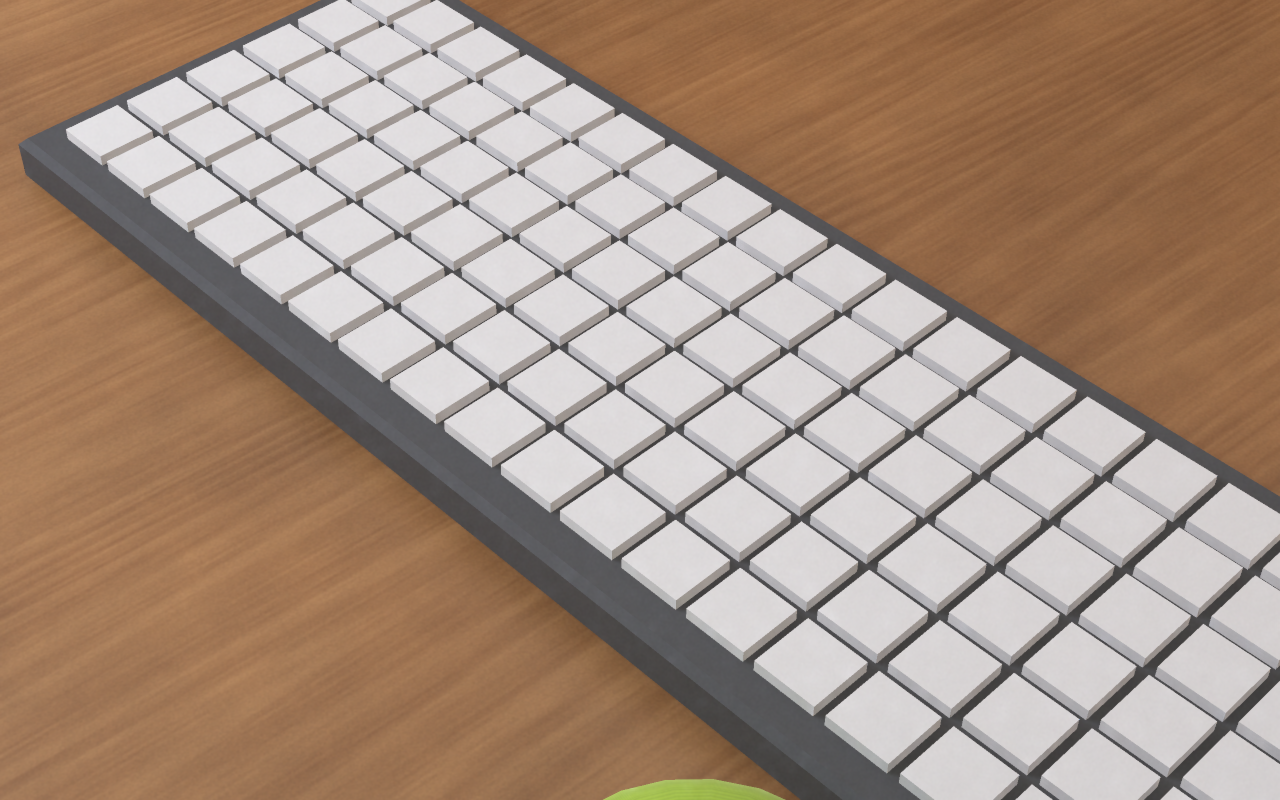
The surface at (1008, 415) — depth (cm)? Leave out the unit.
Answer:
45.9
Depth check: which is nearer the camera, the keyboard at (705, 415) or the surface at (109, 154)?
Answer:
keyboard at (705, 415)
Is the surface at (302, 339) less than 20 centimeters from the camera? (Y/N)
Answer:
N
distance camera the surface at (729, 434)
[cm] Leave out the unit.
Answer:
45.1
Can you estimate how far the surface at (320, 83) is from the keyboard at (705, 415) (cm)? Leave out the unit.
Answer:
16.3
